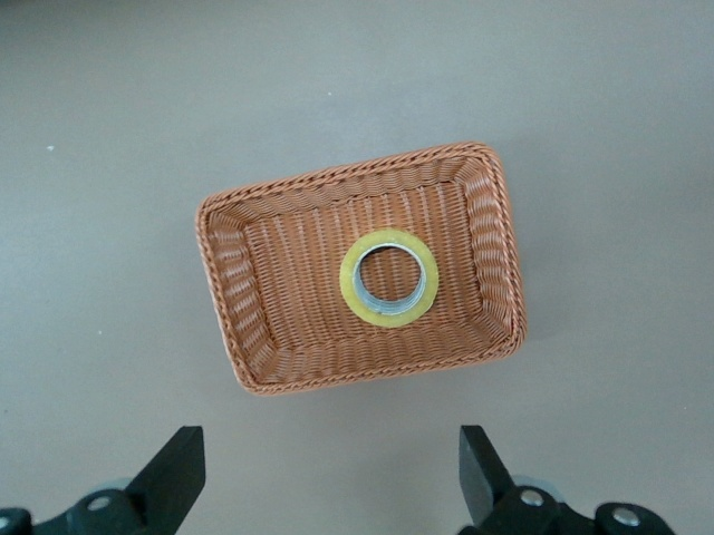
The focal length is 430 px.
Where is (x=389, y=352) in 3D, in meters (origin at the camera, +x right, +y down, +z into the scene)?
(0.035, 0.096, 0.518)

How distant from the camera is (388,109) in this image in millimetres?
503

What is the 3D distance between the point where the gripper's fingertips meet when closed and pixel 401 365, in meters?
0.334

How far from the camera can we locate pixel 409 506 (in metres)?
0.576

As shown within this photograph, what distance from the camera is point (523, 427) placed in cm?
55.4

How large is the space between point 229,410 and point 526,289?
412 mm

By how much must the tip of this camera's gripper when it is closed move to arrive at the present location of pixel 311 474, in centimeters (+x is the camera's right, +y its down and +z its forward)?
(-5.5, 20.9, 41.3)

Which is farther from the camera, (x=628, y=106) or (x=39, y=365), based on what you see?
(x=39, y=365)

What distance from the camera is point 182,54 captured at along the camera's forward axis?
1.656 feet

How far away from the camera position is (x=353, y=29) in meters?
0.491

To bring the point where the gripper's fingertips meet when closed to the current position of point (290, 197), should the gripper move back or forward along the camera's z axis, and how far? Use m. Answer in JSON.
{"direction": "forward", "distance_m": 0.332}

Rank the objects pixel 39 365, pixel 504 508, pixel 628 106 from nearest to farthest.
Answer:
pixel 504 508 < pixel 628 106 < pixel 39 365

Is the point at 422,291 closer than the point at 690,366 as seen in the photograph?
Yes

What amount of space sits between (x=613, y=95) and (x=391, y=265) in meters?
0.320

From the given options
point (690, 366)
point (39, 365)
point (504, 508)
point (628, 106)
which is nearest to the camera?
point (504, 508)

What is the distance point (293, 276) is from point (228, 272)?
0.082m

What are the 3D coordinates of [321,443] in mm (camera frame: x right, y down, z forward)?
(-51, 226, 569)

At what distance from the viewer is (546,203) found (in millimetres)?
511

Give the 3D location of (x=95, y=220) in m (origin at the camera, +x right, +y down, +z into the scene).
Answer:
(-0.334, -0.066, 0.541)

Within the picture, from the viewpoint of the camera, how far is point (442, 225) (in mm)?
524

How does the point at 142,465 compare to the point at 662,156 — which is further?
the point at 142,465

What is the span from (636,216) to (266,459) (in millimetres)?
558

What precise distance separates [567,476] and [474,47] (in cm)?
54.7

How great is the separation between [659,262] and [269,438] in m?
0.537

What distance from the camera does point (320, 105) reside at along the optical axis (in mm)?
505

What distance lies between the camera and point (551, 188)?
0.508m

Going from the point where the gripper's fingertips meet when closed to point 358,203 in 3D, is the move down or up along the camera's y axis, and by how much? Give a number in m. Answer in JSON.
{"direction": "up", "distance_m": 0.146}
